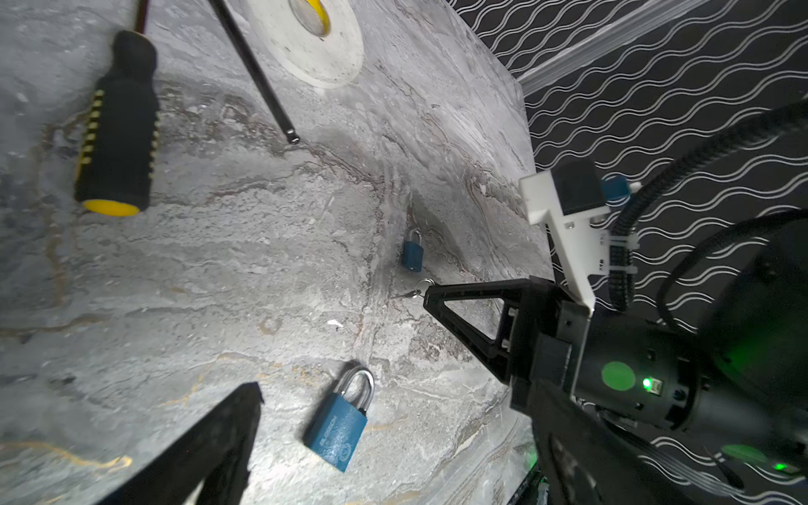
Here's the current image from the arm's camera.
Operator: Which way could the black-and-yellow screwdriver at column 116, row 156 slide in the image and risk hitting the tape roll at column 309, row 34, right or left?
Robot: right
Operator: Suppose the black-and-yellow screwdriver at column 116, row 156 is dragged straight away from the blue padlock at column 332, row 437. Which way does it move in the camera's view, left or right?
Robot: left
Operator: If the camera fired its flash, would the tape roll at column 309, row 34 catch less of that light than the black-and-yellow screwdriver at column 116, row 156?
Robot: yes
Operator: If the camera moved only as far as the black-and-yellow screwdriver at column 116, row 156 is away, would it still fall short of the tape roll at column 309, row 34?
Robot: yes
